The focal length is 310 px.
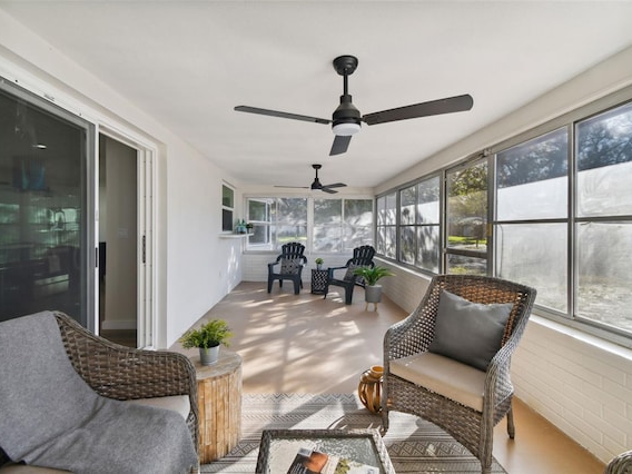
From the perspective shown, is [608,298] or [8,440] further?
[608,298]

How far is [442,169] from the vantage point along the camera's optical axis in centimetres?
401

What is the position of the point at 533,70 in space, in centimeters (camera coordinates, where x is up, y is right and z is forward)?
(105, 137, 193)

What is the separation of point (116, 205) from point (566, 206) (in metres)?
4.53

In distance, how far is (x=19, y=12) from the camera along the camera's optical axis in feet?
4.82

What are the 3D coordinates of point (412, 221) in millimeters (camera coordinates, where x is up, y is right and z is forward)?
(251, 1617, 5147)

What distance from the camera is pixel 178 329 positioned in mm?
3456

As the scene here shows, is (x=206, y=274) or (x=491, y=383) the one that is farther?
(x=206, y=274)

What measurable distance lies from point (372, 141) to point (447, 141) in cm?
86

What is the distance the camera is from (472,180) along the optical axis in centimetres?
339

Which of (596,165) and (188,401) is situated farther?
(596,165)

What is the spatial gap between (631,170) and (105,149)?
4950mm

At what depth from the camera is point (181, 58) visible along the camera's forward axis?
184 cm

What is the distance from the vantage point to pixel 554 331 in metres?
2.06

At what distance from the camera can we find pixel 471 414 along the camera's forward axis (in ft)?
5.11

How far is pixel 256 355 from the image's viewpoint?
9.91 ft

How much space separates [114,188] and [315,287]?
3.65m

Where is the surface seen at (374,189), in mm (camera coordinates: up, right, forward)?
(1141, 1411, 7401)

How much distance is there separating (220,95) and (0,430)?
2202 mm

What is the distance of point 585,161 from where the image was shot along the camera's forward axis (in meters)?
2.05

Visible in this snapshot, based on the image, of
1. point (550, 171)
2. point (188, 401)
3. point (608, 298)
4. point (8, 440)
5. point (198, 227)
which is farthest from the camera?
point (198, 227)

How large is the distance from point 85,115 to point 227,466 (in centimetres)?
240

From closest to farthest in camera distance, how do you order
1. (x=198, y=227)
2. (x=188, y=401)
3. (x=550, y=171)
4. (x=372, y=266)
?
(x=188, y=401) < (x=550, y=171) < (x=198, y=227) < (x=372, y=266)
